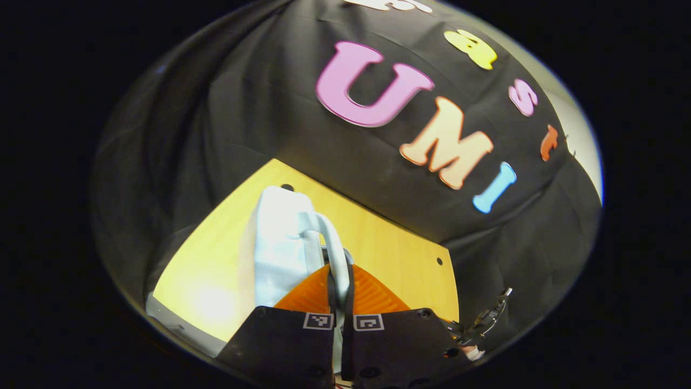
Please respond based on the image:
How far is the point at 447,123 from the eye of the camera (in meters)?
0.42

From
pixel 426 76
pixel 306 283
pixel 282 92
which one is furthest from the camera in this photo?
pixel 282 92

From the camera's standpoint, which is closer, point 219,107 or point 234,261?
point 234,261

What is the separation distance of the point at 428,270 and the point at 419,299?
197 millimetres

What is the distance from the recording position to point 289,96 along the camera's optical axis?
48.0cm

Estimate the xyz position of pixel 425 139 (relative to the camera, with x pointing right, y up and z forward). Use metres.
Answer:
(0.262, 0.212, 0.490)

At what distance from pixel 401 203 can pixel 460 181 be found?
0.28 metres

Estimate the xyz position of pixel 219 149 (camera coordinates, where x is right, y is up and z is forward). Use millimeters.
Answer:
(-611, 263, 649)

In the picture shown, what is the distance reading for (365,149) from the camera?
22.90 inches

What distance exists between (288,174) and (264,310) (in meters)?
0.68

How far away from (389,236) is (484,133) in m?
0.61

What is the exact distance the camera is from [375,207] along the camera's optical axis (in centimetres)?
78.0

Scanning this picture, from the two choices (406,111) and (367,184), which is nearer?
(406,111)

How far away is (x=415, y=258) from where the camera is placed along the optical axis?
70.3 centimetres

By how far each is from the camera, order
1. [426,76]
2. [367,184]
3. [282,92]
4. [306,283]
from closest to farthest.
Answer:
[306,283], [426,76], [282,92], [367,184]

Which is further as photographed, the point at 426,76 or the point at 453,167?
the point at 453,167

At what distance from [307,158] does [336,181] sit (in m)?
0.16

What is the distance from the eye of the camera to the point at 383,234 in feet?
2.35

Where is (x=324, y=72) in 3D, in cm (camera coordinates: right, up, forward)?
(-6.3, 43.1, 39.3)

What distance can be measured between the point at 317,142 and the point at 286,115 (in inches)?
6.67

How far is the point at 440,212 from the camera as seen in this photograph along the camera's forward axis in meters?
0.69

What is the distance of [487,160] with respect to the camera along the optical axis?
45.9cm

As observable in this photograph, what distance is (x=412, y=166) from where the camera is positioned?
22.54 inches
